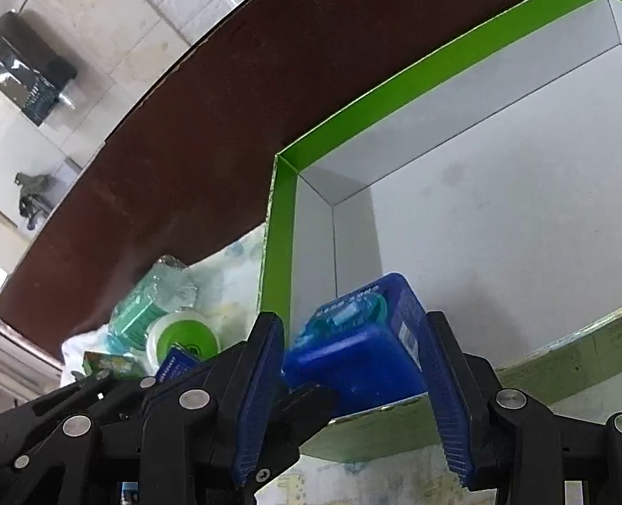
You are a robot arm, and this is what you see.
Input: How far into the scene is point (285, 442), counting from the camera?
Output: roughly 11.4 cm
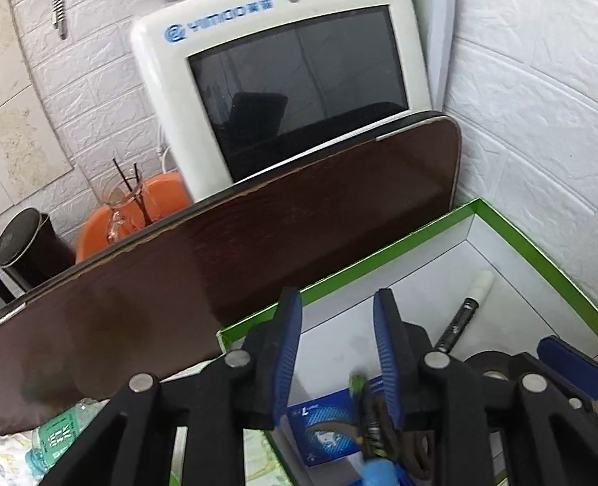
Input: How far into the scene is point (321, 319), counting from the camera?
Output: roughly 29.3 cm
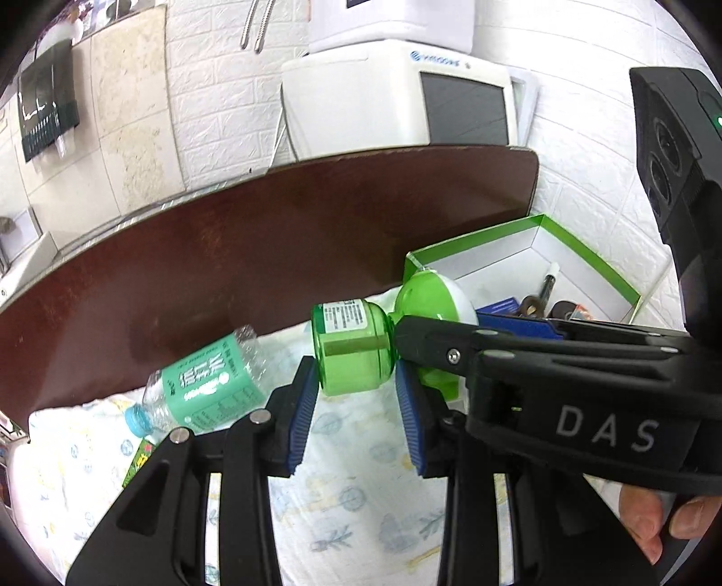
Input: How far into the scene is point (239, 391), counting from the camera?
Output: roughly 17.9 cm
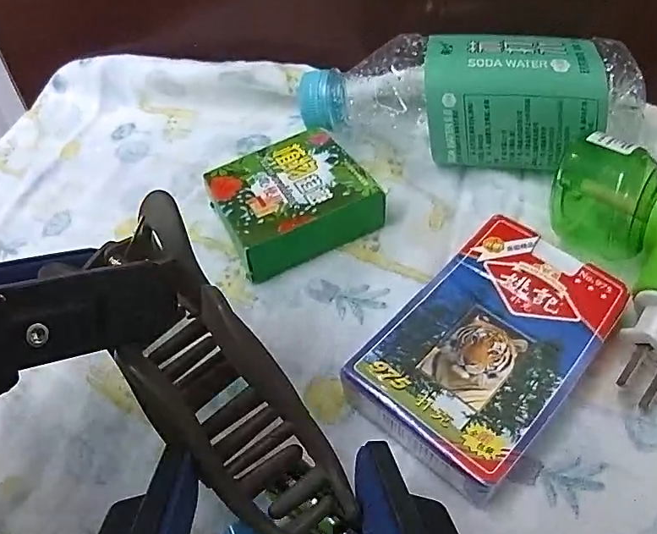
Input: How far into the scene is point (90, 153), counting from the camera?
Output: roughly 30.0 cm
